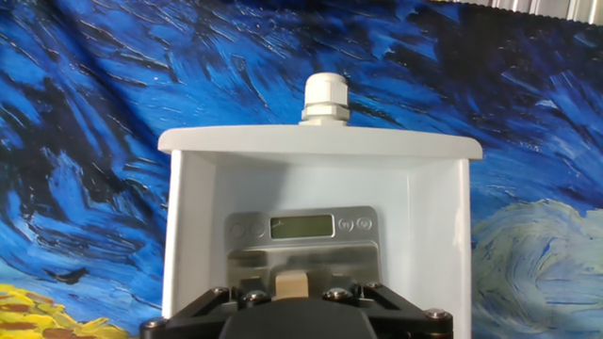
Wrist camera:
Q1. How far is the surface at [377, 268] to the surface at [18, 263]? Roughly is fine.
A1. 13 in

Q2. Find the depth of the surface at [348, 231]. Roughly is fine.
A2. 11 in

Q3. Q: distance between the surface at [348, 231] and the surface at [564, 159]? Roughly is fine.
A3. 10 in

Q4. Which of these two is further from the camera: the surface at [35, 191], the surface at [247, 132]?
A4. the surface at [35, 191]

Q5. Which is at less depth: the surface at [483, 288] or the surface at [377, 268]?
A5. the surface at [377, 268]

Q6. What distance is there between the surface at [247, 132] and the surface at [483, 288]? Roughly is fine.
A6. 12 in

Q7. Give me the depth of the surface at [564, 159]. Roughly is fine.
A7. 16 in

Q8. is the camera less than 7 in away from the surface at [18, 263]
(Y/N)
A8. N

